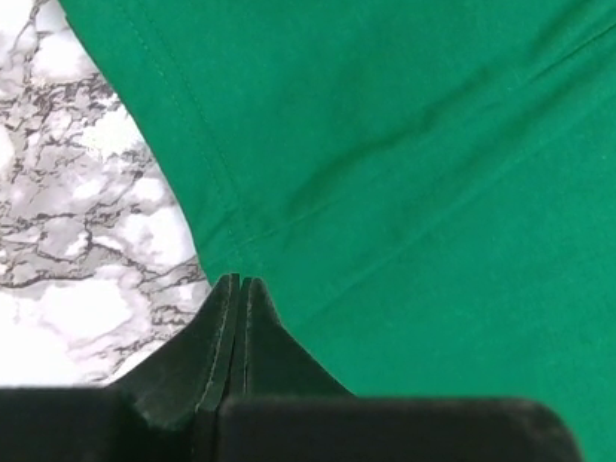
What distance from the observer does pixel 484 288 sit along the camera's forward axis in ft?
0.690

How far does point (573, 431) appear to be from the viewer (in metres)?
0.231

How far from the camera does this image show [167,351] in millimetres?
94

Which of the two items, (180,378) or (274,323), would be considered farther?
(274,323)

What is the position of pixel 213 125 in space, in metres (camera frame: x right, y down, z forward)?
(-0.030, -0.034, 0.184)

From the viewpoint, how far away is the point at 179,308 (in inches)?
8.33

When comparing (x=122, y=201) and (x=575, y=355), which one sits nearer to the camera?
(x=122, y=201)

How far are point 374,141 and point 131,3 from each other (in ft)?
0.276

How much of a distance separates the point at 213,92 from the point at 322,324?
9.0cm

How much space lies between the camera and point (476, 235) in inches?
7.99

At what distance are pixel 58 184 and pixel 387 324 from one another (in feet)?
0.413

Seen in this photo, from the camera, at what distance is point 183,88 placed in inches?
7.03

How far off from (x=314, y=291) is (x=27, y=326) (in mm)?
108

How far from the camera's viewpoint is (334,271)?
20.1cm

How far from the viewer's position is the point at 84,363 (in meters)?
0.217

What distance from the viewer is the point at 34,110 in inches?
7.36

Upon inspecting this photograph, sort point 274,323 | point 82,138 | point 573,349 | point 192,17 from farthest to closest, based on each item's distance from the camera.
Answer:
1. point 573,349
2. point 82,138
3. point 192,17
4. point 274,323

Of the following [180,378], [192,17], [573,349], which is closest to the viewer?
[180,378]

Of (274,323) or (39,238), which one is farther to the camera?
(39,238)

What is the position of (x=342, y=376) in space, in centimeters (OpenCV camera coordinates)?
(1.3, 5.4, 21.9)

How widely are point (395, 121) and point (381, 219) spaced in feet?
0.107

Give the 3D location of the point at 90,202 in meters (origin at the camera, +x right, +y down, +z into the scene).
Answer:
(-0.076, -0.010, 0.198)
